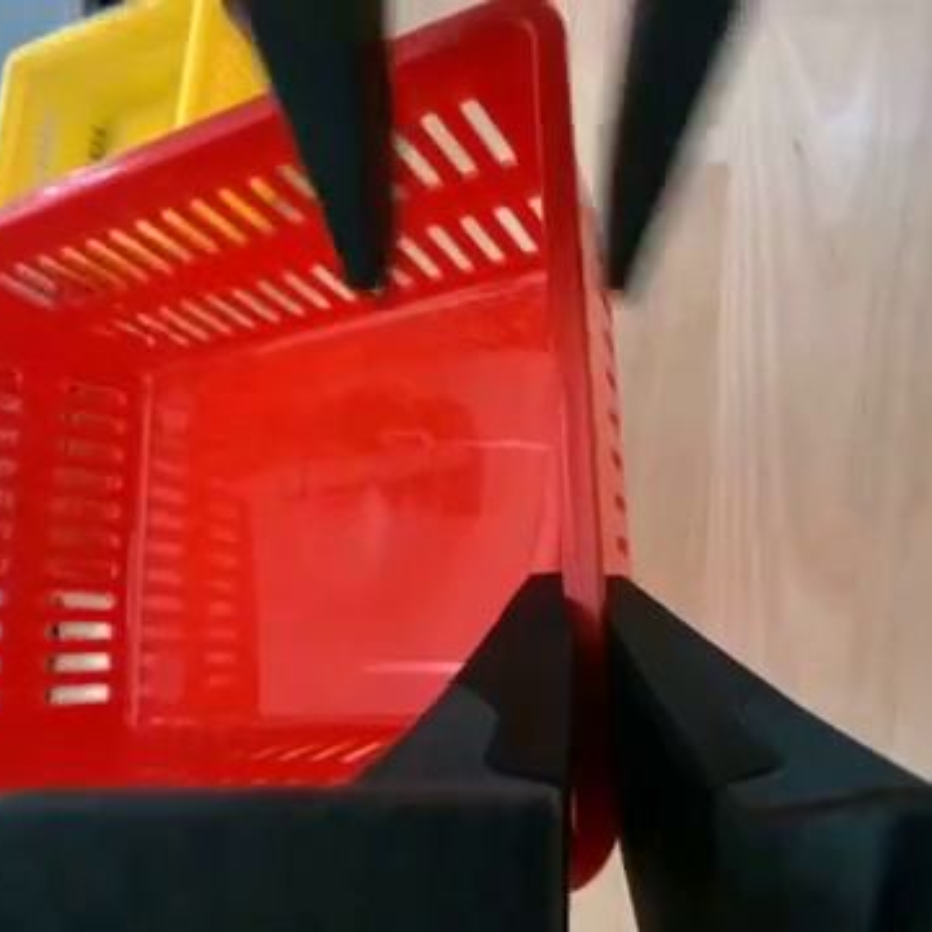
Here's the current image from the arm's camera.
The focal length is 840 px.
The sideways direction that takes the gripper toward the yellow basket @ (133, 73) is left.
With respect to the top red perforated plastic basket @ (231, 475), the fingertips show up on the right side of the frame.
Distance to the camera of the yellow basket @ (133, 73), compared with the top red perforated plastic basket @ (231, 475): farther.
the on-screen vertical direction for getting the yellow basket @ (133, 73) to the top red perforated plastic basket @ (231, 475) is down
